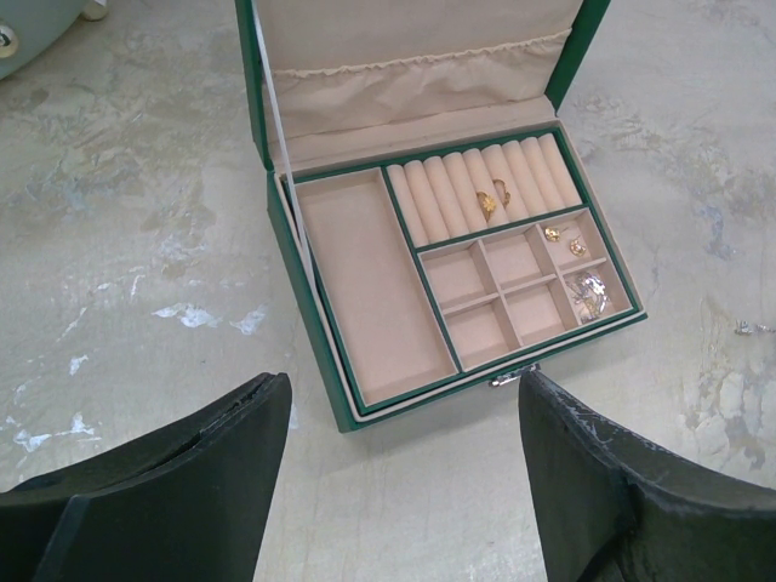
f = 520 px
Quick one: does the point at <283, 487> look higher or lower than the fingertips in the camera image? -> lower
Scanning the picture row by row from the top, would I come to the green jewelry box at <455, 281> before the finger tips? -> yes
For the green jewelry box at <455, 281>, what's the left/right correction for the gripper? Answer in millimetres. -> 25 mm right
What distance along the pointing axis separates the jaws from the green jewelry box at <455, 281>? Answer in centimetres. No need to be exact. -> 17 cm
